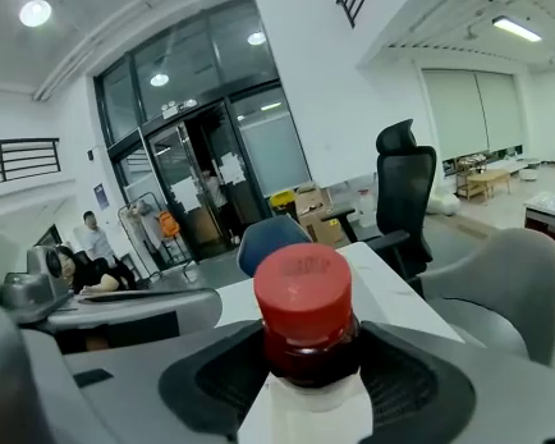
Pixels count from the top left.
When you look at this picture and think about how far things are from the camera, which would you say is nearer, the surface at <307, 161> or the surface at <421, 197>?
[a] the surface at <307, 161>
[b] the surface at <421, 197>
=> b
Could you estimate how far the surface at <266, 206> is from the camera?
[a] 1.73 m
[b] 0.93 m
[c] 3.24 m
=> c
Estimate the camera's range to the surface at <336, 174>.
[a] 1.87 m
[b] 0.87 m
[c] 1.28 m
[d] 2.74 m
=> d
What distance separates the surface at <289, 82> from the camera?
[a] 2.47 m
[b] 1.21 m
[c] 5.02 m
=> a
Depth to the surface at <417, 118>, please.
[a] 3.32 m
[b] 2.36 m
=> b
